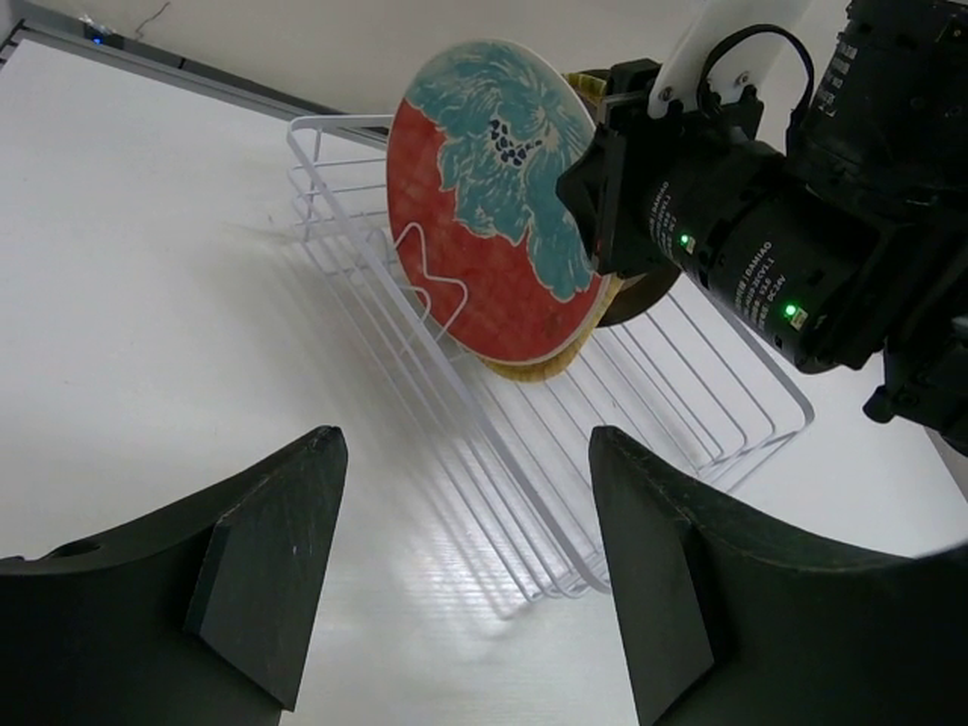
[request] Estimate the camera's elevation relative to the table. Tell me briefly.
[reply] The camera is at 39.0 centimeters.
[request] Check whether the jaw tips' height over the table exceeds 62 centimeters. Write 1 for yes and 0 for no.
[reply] 0.
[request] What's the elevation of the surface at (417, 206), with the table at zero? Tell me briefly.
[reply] Its height is 10.5 centimeters.
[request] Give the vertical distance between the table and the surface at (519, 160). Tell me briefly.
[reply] Its height is 19.3 centimeters.
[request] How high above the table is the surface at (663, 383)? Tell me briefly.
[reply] It's 0.0 centimeters up.
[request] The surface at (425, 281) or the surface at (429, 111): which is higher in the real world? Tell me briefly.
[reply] It's the surface at (429, 111).
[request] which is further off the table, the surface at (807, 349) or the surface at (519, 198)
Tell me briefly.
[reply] The surface at (807, 349) is higher.
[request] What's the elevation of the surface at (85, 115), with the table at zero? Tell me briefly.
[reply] Its height is 0.0 centimeters.
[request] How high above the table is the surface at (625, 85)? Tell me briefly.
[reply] It's 29.9 centimeters up.
